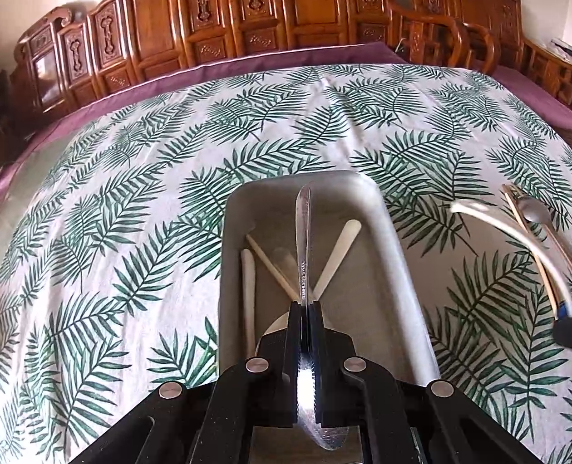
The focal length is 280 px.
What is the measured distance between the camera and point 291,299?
0.689 ft

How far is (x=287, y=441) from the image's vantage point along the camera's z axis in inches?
5.99

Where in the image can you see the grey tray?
[390, 259]

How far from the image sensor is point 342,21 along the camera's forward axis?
93.1 cm

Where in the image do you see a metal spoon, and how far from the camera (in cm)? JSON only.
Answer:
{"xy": [535, 211], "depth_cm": 23.9}

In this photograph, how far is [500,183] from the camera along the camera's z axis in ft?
0.909

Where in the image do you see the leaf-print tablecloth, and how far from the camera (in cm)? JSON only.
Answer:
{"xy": [124, 213], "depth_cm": 30.9}

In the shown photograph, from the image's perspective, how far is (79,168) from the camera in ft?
1.353

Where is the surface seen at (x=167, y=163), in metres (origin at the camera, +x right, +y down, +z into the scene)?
(-0.168, -0.098, 0.362)

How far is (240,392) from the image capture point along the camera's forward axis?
0.068 metres

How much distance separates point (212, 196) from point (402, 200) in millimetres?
208

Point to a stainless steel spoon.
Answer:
(304, 250)

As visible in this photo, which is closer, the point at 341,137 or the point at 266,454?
the point at 266,454

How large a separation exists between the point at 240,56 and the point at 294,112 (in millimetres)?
879

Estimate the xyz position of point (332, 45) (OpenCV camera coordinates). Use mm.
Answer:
(184, -815, 1006)

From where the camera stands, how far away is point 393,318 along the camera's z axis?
19.8cm

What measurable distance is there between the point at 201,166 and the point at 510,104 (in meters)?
0.642

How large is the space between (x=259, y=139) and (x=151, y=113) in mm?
296

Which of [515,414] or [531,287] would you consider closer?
[515,414]

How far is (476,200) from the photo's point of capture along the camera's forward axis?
0.264 m

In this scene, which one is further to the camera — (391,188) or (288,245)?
(391,188)
